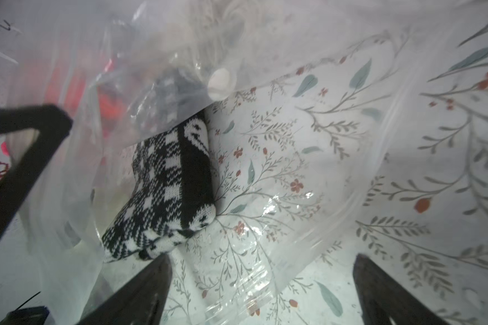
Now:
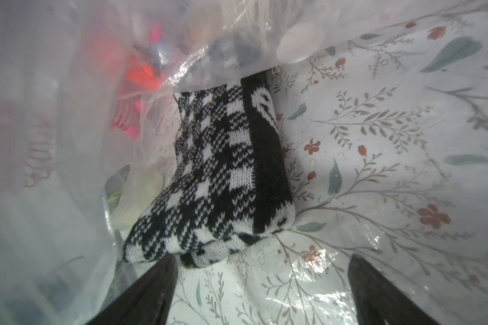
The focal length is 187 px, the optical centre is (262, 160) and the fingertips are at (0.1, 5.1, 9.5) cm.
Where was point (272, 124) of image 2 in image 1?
[200, 148]
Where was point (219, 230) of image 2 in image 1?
[160, 229]
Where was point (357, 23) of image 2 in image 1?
[260, 65]
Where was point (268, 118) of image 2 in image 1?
[197, 144]
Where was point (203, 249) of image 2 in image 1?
[154, 245]
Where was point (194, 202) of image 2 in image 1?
[142, 212]
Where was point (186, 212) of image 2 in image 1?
[137, 220]
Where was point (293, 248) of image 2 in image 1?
[228, 226]
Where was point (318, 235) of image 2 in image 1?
[242, 213]
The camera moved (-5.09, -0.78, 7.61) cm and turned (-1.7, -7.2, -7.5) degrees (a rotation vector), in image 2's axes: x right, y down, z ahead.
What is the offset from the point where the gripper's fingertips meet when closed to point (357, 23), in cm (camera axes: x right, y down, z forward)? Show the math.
Match in image 1: (260, 65)
Lens distortion: small
With the camera's turn undone = (260, 65) rotated by (1.7, 7.2, 7.5) degrees = (297, 59)
Disparity in x = 297 - 357 = -60 px
Pixels from centre = 297 - 262 = 35 px
Depth = (focal length * move right - pixels from centre * move ahead) / disparity = (187 * (-5.09) - 35 * 7.61) / (-60) = (-951.83 - 266.35) / (-60) = -1218.18 / (-60) = 20.3 cm
Right of the camera ~ 10.4 cm
Down from the camera ~ -13.8 cm
From the fingertips = (right, down, depth) - fingertips = (10.4, -13.8, 20.3) - (0.1, 5.1, 9.5) = (10.3, -18.9, 10.8) cm
Between the fingers? no
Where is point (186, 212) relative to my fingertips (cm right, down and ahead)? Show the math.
Match in image 1: (137, 220)
Lens distortion: small, but non-square pixels can throw off triangulation
Estimated depth ~ 16.6 cm
Right of the camera ~ -6.7 cm
Down from the camera ~ 4.3 cm
From the fingertips = (right, down, depth) - fingertips = (-6.7, 4.3, 16.6) - (0.1, 5.1, 9.5) = (-6.8, -0.8, 7.1) cm
Between the fingers? no
